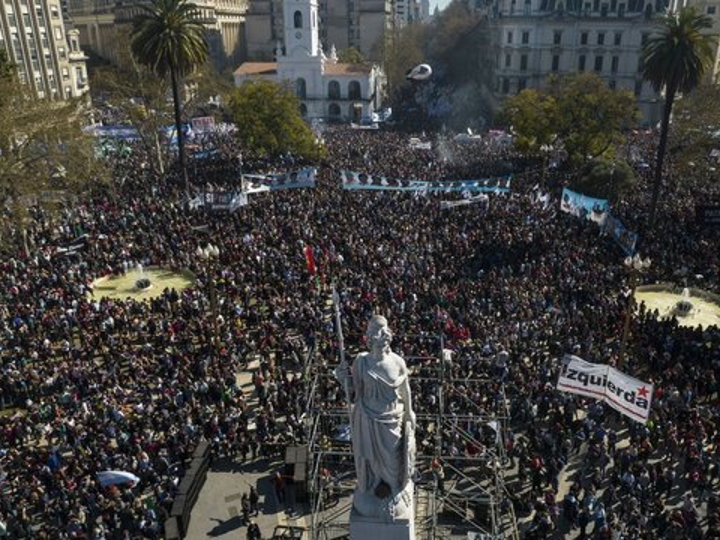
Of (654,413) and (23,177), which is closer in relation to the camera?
(654,413)

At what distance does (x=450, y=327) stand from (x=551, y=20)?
6555cm

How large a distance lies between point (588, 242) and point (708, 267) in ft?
19.9

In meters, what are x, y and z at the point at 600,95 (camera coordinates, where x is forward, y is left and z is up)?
(50.10, -19.42, 14.09)

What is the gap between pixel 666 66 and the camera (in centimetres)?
3679

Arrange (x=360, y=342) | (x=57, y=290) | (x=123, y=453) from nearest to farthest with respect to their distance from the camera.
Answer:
(x=123, y=453) < (x=360, y=342) < (x=57, y=290)

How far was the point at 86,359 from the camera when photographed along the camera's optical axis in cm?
2567

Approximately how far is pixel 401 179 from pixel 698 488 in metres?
31.1

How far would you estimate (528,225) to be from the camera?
36675 millimetres

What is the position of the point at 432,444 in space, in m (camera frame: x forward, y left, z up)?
(19.58, -2.28, -5.46)

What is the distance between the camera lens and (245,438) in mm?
20485

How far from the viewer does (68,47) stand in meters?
70.7

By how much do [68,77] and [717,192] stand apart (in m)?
65.0

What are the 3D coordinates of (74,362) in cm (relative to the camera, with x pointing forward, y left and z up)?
(2472, 1106, -358)

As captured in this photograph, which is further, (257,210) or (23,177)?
(257,210)

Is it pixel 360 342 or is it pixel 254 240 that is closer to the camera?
pixel 360 342

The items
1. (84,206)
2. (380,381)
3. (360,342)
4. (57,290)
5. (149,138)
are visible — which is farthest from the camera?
(149,138)

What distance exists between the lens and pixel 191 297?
29132mm

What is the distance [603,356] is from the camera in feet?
76.4

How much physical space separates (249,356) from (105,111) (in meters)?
60.3

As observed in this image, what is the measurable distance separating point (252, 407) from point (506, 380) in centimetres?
933

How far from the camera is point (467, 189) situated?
4180 centimetres

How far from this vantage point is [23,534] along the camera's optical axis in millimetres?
17341
